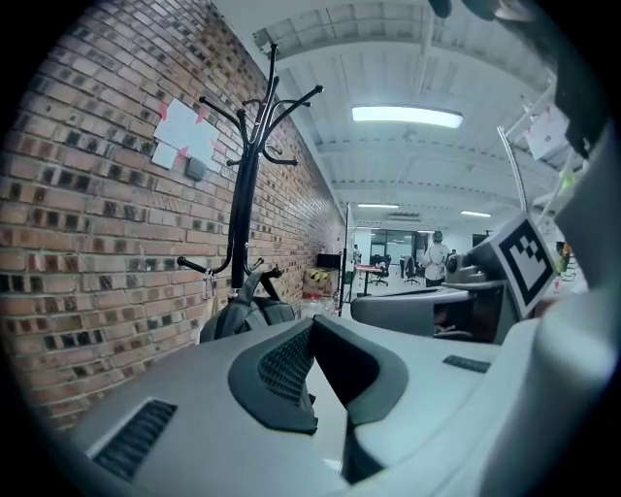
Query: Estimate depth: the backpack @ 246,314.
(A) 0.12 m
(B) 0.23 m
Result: B
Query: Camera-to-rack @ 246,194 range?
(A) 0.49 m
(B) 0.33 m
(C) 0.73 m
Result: B
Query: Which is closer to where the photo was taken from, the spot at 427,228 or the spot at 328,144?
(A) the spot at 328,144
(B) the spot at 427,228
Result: A
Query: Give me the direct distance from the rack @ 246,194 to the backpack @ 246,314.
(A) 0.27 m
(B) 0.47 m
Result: A
